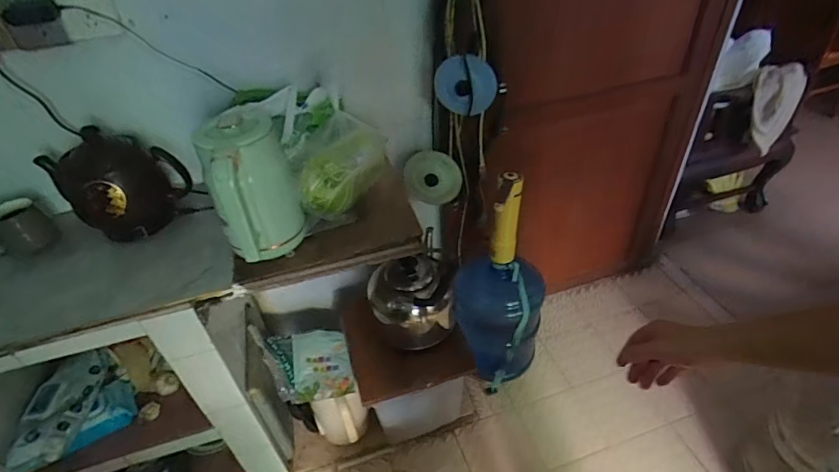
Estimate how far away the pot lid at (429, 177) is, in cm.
119.6
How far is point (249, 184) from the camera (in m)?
0.755
